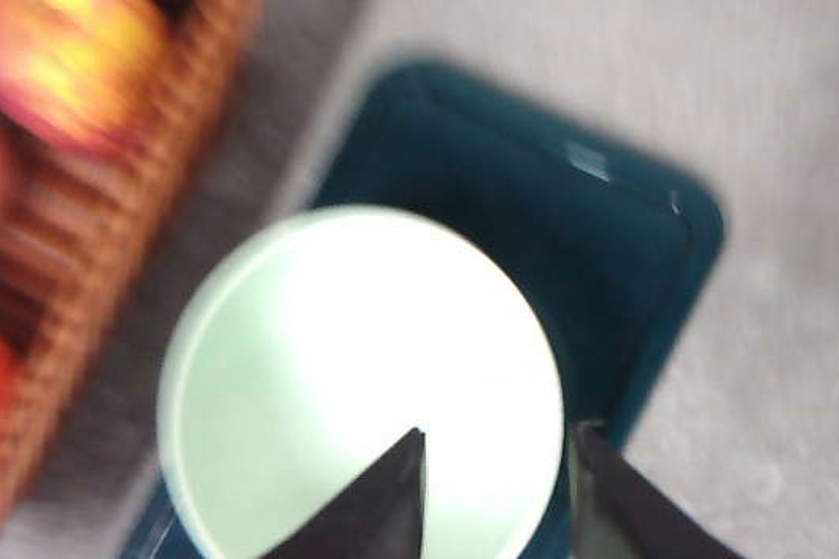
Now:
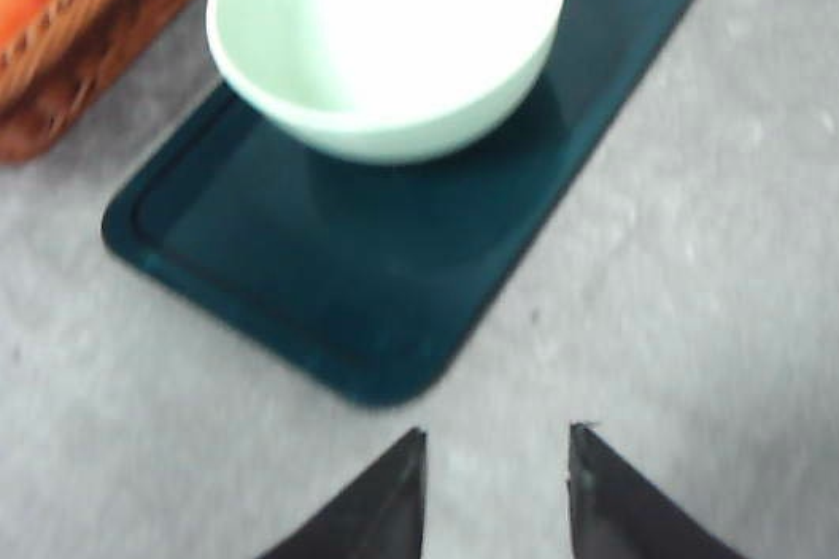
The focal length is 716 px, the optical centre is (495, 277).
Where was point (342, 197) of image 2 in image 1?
out of view
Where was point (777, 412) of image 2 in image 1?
out of view
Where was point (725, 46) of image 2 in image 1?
[739, 360]
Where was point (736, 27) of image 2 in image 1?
[752, 333]
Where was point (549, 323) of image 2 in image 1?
out of view
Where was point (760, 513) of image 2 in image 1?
out of view
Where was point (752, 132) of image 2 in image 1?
[767, 480]
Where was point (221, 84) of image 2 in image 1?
hidden
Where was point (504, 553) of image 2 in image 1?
out of view
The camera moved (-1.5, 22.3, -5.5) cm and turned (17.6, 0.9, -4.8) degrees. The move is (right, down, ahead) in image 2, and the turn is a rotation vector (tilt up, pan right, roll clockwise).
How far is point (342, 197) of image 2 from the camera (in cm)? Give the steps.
In image 1: out of view, so can't triangulate
Estimated depth ≈ 29.6 cm
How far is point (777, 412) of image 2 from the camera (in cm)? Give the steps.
In image 1: out of view, so can't triangulate
Estimated depth ≈ 24.5 cm
